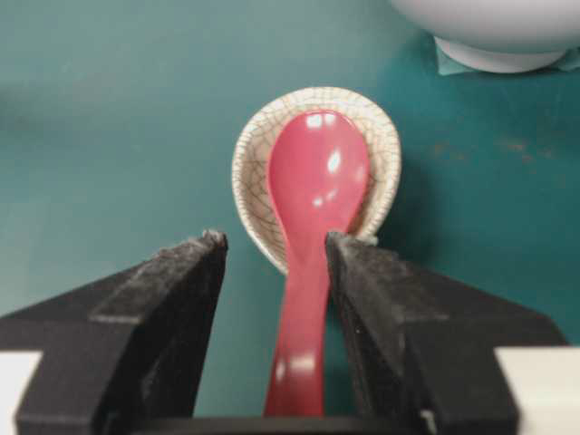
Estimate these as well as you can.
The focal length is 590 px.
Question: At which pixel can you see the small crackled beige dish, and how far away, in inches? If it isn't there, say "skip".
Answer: 385,149, 8.6 inches

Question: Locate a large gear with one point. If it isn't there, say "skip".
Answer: skip

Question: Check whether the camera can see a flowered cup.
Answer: No

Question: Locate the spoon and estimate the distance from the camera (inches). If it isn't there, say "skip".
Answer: 313,218, 8.3 inches

